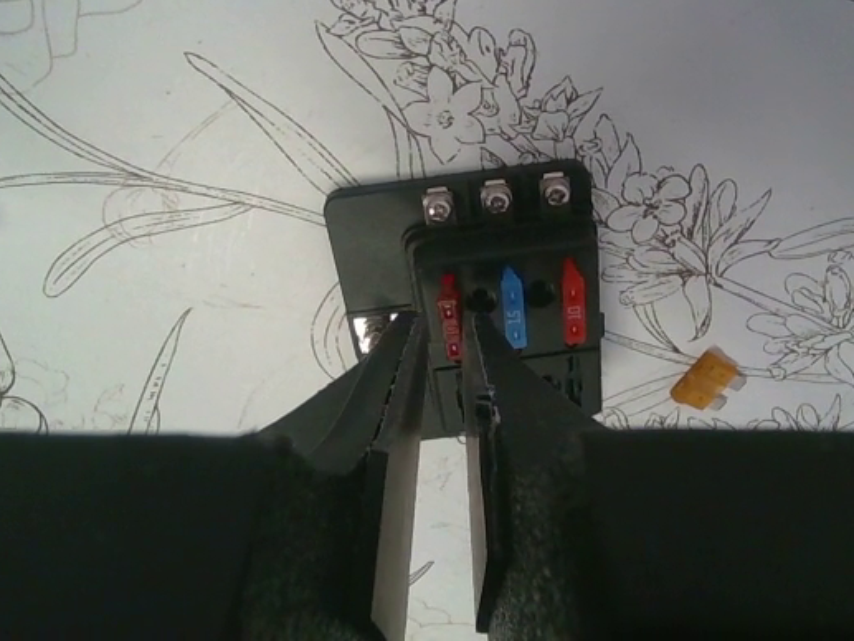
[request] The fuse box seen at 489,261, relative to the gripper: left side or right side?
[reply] right
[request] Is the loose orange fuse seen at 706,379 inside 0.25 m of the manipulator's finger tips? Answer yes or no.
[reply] yes
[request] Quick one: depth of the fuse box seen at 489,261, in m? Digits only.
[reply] 0.163
